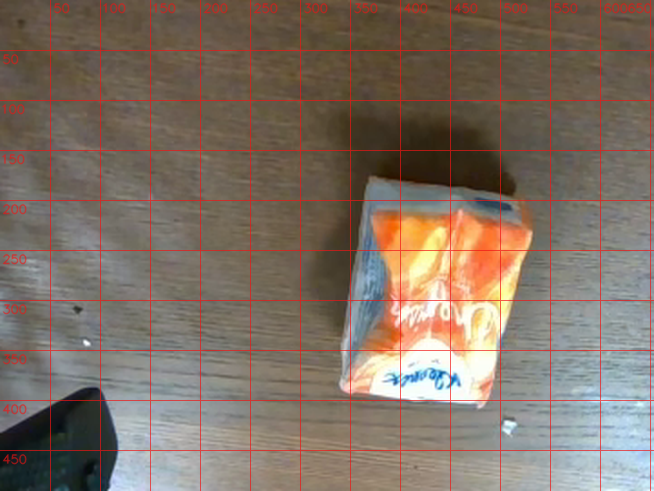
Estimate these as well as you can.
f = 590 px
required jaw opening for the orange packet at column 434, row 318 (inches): 2.1
